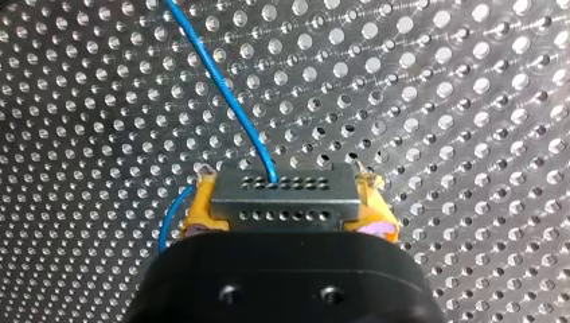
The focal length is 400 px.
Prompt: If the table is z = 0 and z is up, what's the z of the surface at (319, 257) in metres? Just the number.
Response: 0.213

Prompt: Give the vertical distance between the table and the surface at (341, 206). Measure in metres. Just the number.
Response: 0.182

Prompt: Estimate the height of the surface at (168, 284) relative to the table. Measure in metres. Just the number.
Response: 0.228

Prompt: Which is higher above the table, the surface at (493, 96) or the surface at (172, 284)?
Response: surface at (172, 284)

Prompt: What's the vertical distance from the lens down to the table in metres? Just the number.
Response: 0.282

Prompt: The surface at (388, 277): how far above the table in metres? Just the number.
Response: 0.215

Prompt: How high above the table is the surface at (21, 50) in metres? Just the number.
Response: 0.000

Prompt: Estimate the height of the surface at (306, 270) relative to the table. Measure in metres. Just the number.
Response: 0.218

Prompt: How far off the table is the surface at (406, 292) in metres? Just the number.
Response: 0.218

